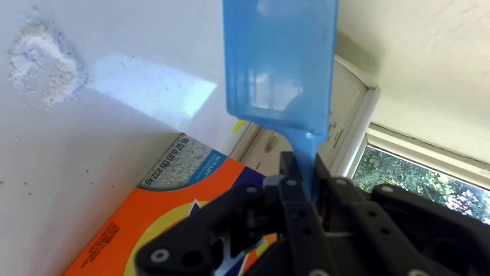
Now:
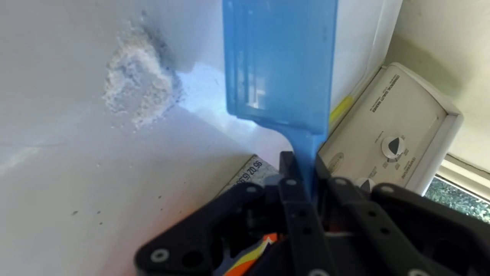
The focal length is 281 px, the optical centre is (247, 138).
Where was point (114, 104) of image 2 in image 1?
[22, 85]
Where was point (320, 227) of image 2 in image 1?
on the gripper
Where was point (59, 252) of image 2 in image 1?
out of view
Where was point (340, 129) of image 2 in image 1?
hidden
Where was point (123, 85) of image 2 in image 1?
[27, 68]
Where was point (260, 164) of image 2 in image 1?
[187, 140]
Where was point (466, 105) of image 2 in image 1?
[385, 80]
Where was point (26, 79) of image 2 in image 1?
out of view
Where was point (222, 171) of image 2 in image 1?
[150, 148]
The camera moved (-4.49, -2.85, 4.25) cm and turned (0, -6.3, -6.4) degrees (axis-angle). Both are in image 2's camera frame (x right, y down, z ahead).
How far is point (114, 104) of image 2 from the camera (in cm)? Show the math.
Match in image 1: (22, 85)
Lens distortion: small
With the camera's turn undone = (22, 85) rotated by (0, 6.3, 6.4) degrees = (75, 68)
Parallax in x = 75 − 114 = -39 px
Pixels from centre = 75 − 247 = -172 px
Depth = (focal length × move right − pixels from centre × move ahead) / parallax = (281 × (-4.49) − (-172) × 4.25) / (-39) = (-1261.69 − (-731)) / (-39) = -530.69 / (-39) = 13.6 cm
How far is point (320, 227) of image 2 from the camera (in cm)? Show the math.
Match in image 1: it moves with the camera, so can't triangulate
Depth by eye ≈ 9.0 cm
